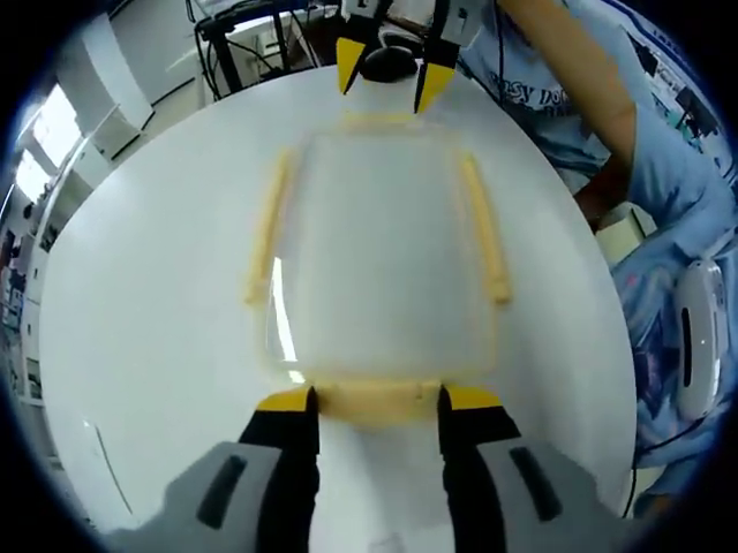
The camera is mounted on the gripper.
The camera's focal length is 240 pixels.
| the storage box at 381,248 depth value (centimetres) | 15.0 |
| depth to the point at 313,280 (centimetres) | 14.3 |
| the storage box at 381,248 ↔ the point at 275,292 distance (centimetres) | 7.1 |
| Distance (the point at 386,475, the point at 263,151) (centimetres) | 26.6 |
